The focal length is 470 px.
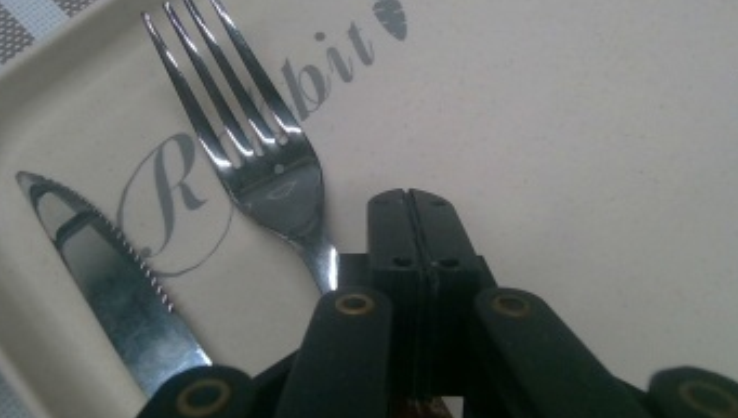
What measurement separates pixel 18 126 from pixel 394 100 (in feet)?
0.321

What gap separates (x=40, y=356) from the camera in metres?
0.101

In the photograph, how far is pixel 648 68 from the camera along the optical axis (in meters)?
0.133

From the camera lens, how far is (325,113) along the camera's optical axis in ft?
0.411

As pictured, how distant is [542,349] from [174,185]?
9.5 centimetres

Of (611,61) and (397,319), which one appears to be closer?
(397,319)

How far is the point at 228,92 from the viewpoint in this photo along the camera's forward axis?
125 millimetres

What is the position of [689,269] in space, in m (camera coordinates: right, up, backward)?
(0.079, -0.015, -0.118)

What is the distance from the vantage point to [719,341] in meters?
0.113

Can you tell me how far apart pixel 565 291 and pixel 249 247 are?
3.06 inches

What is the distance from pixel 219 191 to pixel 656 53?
12.7 cm

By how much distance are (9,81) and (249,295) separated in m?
0.080

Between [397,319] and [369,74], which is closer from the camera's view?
[397,319]

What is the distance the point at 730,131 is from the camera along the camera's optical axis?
12.8cm

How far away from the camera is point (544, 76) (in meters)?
0.131

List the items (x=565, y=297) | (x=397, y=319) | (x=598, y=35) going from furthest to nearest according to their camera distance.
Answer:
(x=598, y=35) > (x=565, y=297) > (x=397, y=319)

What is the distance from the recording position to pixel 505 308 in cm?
7.1

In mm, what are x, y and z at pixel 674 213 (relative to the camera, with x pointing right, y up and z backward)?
(78, -1, -121)

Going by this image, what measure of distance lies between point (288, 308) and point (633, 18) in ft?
0.417

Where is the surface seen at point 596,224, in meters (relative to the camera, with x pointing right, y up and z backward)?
(0.057, -0.004, -0.120)

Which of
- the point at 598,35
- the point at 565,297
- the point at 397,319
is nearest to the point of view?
the point at 397,319

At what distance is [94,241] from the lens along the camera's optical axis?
112 millimetres
